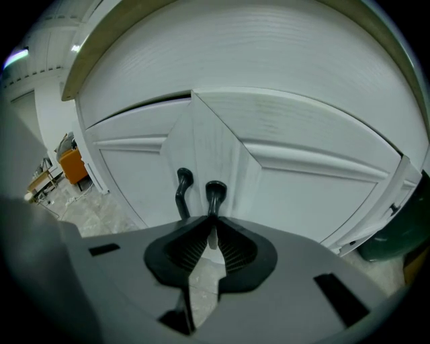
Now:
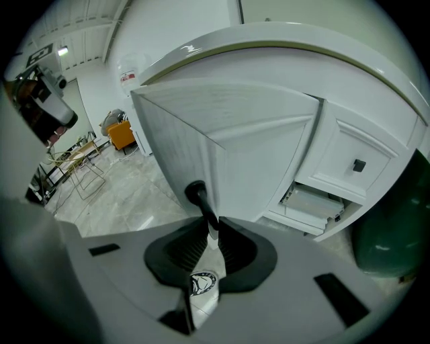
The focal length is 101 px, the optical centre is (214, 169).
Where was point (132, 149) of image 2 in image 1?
[89, 183]
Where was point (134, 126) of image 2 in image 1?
[85, 157]
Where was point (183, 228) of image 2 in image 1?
on the gripper
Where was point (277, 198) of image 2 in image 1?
hidden
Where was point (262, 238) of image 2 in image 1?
on the gripper
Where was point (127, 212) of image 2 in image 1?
out of view
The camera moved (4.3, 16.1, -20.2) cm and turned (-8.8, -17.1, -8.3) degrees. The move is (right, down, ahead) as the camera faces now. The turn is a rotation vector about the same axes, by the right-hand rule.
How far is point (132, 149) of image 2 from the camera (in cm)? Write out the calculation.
In image 1: (89, 183)
Lens distortion: too large to triangulate
Depth by eye: about 160.5 cm
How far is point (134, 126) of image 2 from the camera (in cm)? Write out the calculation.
In image 1: (85, 157)
Lens distortion: too large to triangulate
Depth by eye: about 107.7 cm
